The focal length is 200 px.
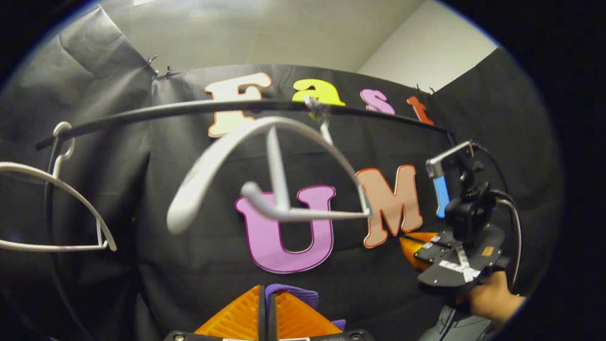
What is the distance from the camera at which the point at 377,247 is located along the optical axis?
0.604 metres

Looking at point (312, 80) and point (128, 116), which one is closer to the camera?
point (128, 116)

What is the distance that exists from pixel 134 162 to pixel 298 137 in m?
0.534

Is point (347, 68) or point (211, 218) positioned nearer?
point (211, 218)

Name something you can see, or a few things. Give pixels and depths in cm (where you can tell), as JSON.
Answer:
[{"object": "white hanger", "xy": [277, 174]}, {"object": "black rail", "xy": [169, 111], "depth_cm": 17.7}, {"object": "purple garment", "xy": [300, 293]}]

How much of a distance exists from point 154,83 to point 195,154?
498 millimetres

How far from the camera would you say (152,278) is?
34.4 centimetres

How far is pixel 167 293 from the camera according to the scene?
0.342 metres

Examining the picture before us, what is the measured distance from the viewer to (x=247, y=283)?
1.480 feet

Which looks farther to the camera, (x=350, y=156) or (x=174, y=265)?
(x=350, y=156)

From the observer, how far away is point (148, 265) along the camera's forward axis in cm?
35.6

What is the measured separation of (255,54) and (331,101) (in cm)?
124.0

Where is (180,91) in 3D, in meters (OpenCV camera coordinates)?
(-0.479, -0.394, 0.648)

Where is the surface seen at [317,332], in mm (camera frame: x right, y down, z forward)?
(13, 91, 68)

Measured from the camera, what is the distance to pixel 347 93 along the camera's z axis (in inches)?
33.50

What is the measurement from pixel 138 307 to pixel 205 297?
0.216 meters

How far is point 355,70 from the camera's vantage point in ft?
6.475

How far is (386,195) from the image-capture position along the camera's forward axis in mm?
665
